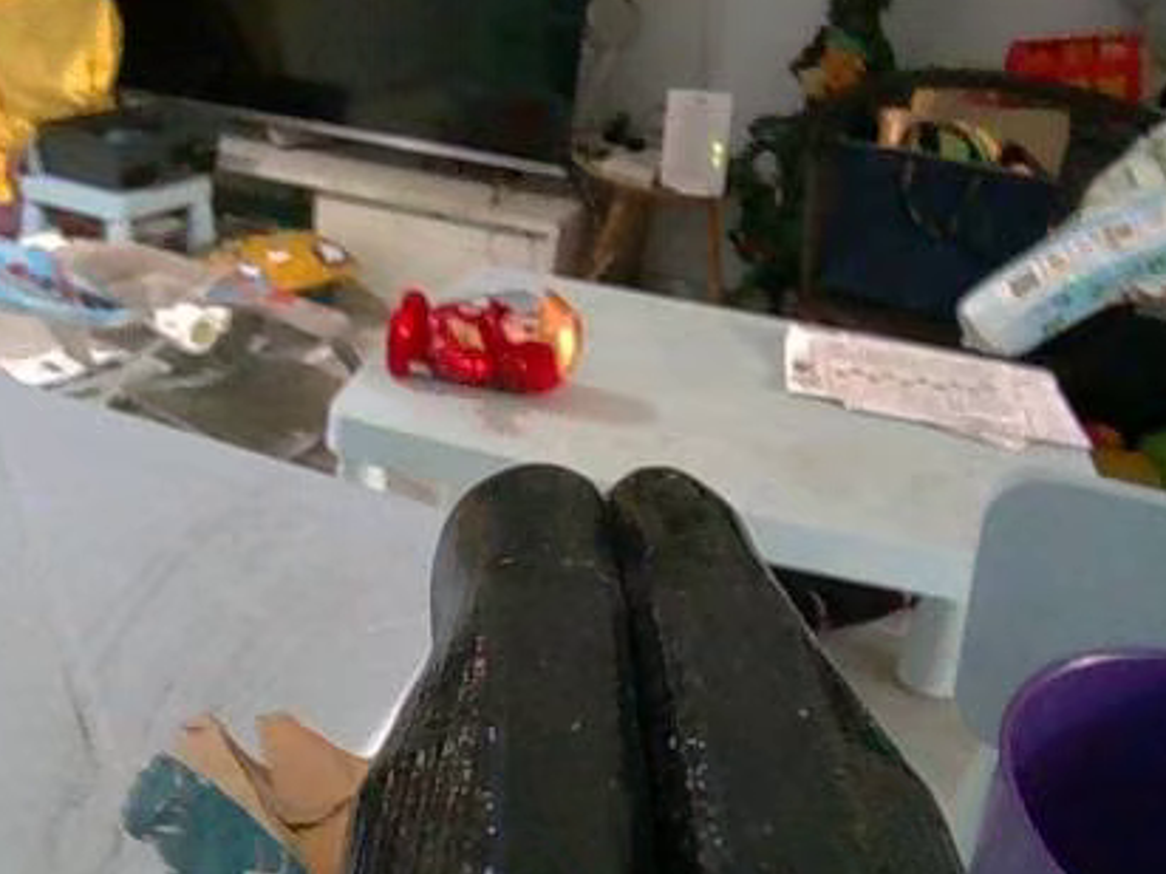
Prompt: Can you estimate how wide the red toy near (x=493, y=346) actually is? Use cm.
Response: About 8.3 centimetres, judging by the image.

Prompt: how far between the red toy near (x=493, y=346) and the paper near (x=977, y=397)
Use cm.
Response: About 53.2 centimetres, straight-line.

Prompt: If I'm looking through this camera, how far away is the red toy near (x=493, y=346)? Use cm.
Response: Somewhere near 107.4 centimetres.

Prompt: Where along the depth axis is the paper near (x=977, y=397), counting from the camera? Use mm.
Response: 1219 millimetres from the camera.

